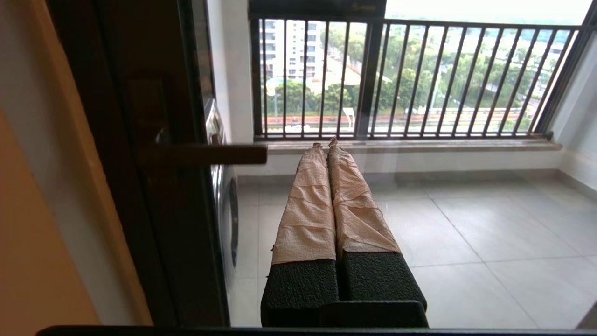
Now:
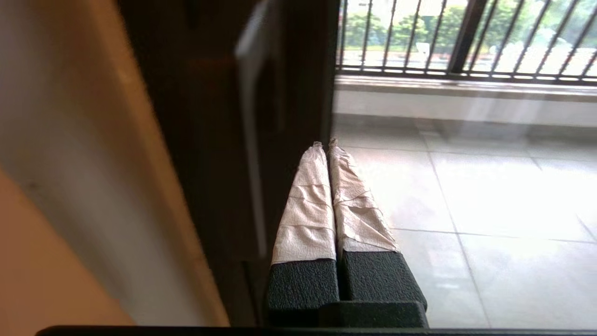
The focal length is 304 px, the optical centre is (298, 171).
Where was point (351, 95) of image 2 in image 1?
[277, 158]
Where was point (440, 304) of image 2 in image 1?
hidden
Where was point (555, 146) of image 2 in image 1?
[447, 187]
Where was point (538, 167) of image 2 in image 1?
[437, 206]
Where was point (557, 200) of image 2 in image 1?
[451, 231]
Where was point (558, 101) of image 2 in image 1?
[441, 153]
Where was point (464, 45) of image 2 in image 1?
[365, 113]
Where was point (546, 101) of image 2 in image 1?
[433, 152]
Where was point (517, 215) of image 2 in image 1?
[422, 247]
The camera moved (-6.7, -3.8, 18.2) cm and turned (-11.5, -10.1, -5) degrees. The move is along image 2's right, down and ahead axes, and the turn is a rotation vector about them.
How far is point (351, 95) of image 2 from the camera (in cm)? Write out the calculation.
Same point in image 1: (277, 158)
Lens distortion: small
Corrected for the turn = (277, 158) rotated by (11.5, 10.1, 5) degrees = (335, 96)
Disparity in x = 335 - 351 = -16 px
Pixels from centre = 335 - 298 = 37 px
Depth = (focal length · move right - pixels from centre · move ahead) / disparity = (304 · (-6.7) - 37 · 18.2) / (-16) = (-2036.8 - 673.4) / (-16) = -2710.2 / (-16) = 169.4 cm
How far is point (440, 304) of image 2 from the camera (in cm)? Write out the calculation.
Same point in image 1: hidden, so can't triangulate
Estimated depth ≈ 109.7 cm
